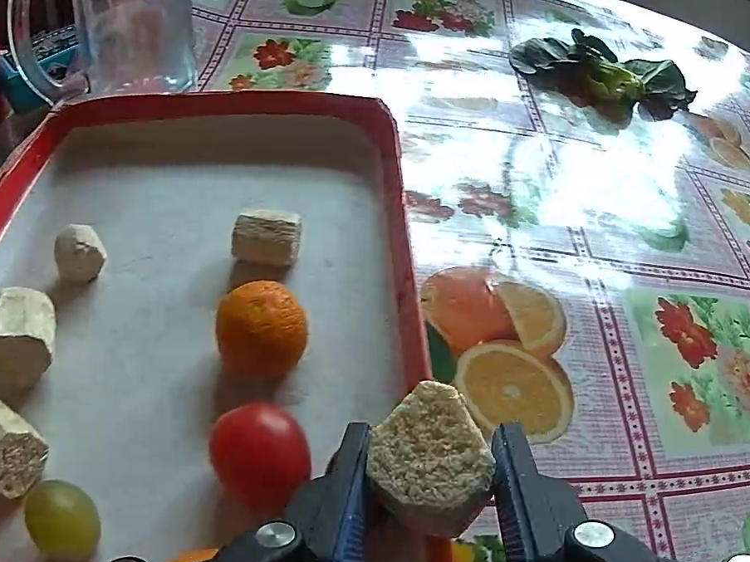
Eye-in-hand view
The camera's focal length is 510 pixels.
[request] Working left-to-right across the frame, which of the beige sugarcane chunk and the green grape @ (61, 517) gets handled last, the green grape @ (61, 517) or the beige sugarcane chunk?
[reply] the beige sugarcane chunk
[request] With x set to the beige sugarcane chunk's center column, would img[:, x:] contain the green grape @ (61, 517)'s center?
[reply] no
